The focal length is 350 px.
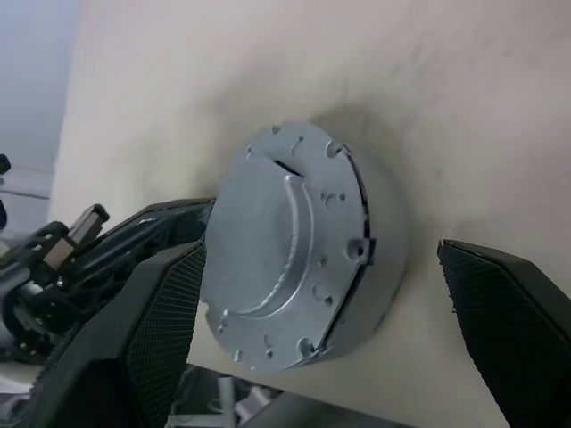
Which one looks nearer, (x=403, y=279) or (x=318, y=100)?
(x=403, y=279)

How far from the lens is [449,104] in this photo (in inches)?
4.89

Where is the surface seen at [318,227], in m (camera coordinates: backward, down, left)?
(-0.113, 0.004, -0.012)

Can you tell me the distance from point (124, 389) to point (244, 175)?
0.093 metres

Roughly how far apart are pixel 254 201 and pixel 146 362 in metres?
0.077

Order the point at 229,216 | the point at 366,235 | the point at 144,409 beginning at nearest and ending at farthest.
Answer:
the point at 144,409 → the point at 366,235 → the point at 229,216

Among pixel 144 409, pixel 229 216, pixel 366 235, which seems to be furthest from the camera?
pixel 229 216

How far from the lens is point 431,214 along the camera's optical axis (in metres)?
0.123

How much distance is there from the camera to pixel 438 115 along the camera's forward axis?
127 millimetres

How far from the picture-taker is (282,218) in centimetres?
11.8

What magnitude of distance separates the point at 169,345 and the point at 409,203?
9.6cm

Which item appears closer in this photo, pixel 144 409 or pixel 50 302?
pixel 144 409

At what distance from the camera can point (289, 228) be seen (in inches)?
4.51

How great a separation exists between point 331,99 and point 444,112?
0.060 metres

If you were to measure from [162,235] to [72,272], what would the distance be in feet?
0.159

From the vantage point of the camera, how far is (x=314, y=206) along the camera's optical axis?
11.6cm

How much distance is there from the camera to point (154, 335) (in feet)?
0.212

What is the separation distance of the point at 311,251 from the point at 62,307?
127 millimetres

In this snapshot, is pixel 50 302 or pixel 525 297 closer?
pixel 525 297

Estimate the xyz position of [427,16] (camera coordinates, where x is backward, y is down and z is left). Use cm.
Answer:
(-13.7, -7.9, -5.7)

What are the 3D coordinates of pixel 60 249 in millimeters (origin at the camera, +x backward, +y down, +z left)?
(-163, 16, 105)

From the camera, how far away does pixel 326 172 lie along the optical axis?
0.115 m

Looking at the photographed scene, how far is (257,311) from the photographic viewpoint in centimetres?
12.3
